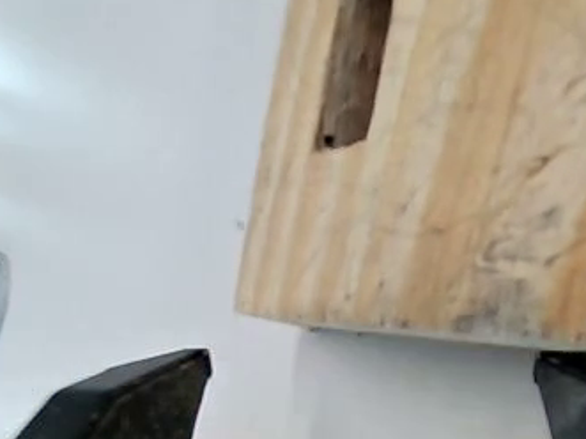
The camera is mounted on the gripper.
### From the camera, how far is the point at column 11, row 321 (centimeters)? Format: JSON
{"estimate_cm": 27.0}

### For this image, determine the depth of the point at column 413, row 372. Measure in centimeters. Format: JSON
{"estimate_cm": 10.6}

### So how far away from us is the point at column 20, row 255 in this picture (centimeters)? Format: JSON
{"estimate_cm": 28.2}

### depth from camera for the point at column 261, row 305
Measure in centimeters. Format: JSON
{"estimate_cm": 11.2}

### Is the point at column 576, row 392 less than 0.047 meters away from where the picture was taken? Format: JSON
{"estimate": false}

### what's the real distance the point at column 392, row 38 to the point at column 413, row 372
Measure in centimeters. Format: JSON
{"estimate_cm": 6.4}

